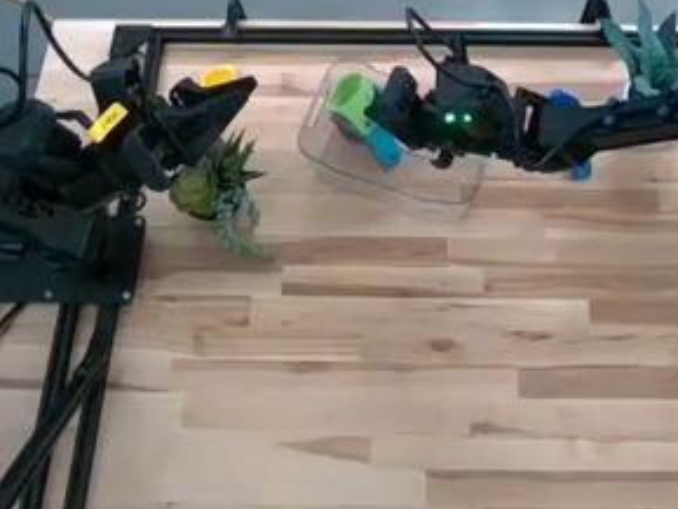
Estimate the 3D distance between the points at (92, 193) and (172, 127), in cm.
11.7
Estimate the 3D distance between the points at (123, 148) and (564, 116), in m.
0.46
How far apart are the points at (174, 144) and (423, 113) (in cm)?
34.0
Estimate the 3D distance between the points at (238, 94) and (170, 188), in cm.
10.3
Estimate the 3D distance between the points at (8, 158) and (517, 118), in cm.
50.4
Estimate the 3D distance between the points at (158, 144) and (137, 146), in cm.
3.7
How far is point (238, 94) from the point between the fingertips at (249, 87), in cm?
2.7
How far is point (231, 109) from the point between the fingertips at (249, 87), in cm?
3.4
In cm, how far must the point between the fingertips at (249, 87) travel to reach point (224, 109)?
3.8
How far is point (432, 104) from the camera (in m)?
0.91
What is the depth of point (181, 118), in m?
0.66
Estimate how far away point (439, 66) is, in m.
0.91
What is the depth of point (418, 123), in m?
0.91
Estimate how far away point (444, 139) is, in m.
0.88
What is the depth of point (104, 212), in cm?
74.7
